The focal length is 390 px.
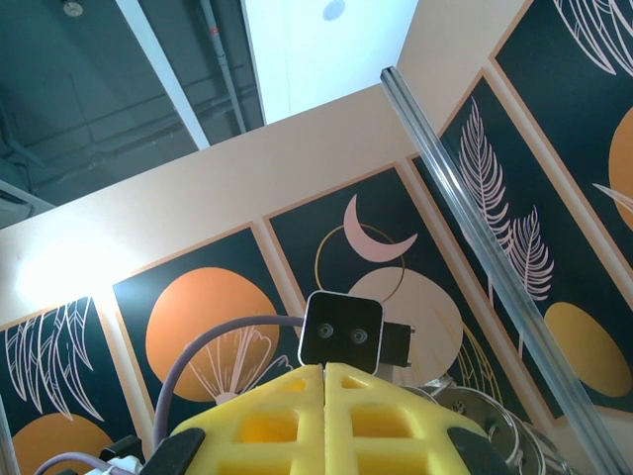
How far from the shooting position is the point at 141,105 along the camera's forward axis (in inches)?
110.81

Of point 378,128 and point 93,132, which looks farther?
point 93,132

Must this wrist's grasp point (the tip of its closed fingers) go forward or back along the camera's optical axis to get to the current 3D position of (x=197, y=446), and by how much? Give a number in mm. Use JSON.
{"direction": "back", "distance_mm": 34}

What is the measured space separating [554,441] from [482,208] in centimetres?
47.7

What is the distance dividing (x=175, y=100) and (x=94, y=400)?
6.111 feet

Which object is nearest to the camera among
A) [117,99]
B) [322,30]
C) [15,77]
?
[322,30]

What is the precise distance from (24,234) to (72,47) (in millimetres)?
2091

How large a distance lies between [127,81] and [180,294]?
243.1 centimetres

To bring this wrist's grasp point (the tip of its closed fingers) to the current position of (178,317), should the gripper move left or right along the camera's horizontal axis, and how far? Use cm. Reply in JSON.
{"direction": "left", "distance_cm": 27.8}

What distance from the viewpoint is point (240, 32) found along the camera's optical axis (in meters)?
2.429

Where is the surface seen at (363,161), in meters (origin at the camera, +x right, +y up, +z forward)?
(0.106, 0.179, 0.878)

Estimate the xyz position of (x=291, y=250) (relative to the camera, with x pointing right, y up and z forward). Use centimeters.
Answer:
(-5.2, -1.9, 82.5)

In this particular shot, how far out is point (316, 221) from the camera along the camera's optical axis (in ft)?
2.765

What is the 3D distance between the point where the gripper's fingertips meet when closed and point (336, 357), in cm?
11.7

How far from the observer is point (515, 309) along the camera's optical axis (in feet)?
2.611

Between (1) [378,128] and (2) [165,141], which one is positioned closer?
(1) [378,128]

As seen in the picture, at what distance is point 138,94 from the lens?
2.768 m

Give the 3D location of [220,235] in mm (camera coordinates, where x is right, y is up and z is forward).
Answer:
(-202, 14, 823)

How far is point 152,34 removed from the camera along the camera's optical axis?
5.888ft

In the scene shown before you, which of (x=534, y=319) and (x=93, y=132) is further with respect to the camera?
(x=93, y=132)

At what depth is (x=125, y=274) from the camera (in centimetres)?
79.5

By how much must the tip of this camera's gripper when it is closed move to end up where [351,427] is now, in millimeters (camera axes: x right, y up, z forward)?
(4, 3, -28)

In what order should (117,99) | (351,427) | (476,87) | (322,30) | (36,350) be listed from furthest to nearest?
(117,99)
(322,30)
(36,350)
(476,87)
(351,427)

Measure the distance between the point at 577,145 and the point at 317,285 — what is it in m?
0.504

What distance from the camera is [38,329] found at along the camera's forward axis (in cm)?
76.6

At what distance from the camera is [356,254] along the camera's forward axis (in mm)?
831

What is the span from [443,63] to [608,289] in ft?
1.585
